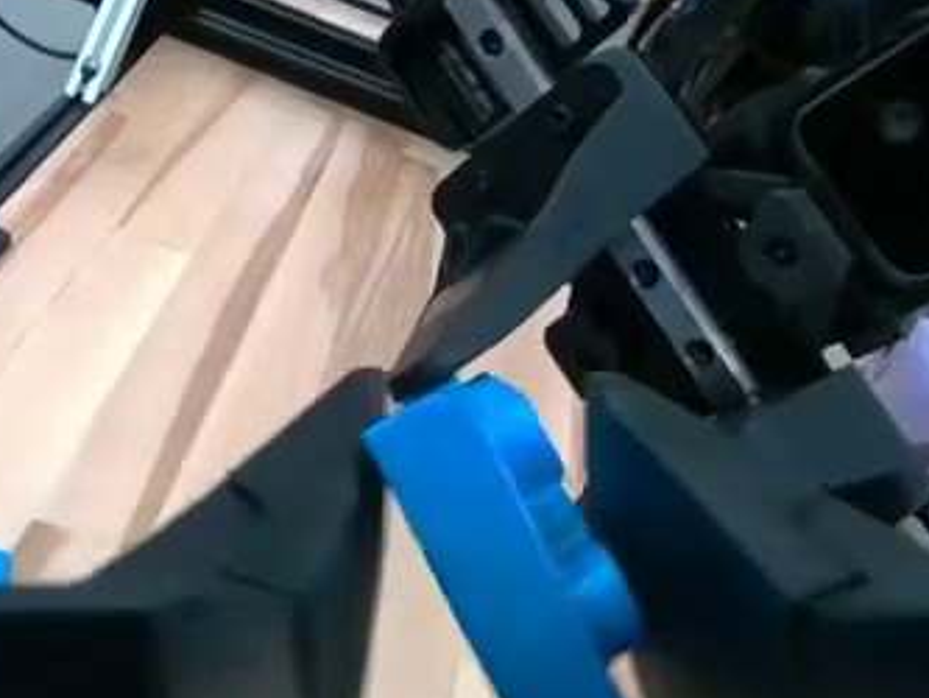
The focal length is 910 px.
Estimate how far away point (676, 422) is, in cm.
8.9
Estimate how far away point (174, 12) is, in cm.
62.8
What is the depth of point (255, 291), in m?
0.482
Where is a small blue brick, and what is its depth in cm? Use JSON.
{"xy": [464, 453], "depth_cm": 8.3}
